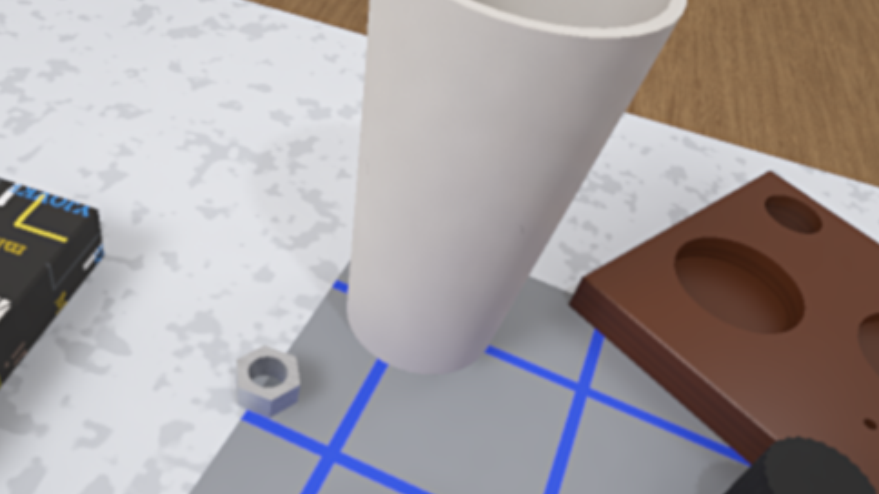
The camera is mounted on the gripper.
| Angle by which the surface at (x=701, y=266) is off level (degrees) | 2 |
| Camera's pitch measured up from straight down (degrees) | 49 |
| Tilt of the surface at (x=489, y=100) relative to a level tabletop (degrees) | 85 |
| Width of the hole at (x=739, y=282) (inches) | 1.7 |
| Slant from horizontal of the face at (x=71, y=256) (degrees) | 89 |
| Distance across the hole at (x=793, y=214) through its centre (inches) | 0.9 |
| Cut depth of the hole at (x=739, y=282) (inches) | 0.4 |
